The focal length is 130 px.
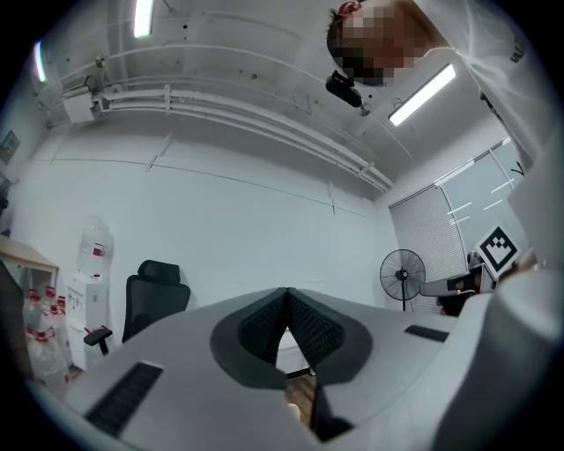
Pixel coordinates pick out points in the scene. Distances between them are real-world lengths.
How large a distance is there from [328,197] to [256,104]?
1973 mm

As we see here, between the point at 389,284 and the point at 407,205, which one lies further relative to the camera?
the point at 407,205

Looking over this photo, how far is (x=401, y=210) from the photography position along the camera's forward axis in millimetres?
2196

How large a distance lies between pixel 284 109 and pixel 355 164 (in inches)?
59.98

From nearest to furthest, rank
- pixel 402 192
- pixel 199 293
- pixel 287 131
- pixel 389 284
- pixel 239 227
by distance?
1. pixel 199 293
2. pixel 239 227
3. pixel 287 131
4. pixel 389 284
5. pixel 402 192

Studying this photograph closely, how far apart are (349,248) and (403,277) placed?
1.025 meters

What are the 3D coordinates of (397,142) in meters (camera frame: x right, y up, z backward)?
(2.507, 1.935, -2.228)

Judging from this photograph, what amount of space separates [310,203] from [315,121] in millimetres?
1545

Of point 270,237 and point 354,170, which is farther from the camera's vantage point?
point 354,170

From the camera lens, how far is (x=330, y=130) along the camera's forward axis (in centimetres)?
218.9

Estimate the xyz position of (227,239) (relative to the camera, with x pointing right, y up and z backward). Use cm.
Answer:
(-57.6, -11.9, -124.0)

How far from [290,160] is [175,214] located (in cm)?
178.3

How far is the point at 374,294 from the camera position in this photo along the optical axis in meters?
1.875

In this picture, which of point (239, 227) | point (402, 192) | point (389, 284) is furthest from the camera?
point (402, 192)

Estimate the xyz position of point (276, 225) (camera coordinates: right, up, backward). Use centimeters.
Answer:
(-12.0, 2.2, -152.3)

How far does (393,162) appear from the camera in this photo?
7.917 ft

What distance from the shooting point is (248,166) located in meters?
1.657

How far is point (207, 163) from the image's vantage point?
1418 mm

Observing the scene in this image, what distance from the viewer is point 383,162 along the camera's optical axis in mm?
2475

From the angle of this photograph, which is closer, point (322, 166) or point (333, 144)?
point (333, 144)

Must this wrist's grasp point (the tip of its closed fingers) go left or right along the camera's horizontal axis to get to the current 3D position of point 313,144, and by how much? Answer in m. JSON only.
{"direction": "right", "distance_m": 0.360}

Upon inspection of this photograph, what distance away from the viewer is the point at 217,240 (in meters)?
1.194

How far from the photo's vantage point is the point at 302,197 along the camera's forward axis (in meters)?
1.855

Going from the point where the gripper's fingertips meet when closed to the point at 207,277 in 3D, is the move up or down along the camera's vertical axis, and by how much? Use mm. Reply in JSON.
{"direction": "down", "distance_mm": 394}

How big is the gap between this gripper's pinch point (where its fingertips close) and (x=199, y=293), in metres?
1.270

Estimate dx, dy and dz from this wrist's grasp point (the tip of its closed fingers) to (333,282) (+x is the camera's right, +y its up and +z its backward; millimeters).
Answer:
(591, -659, -1486)

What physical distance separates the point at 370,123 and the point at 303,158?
1598mm
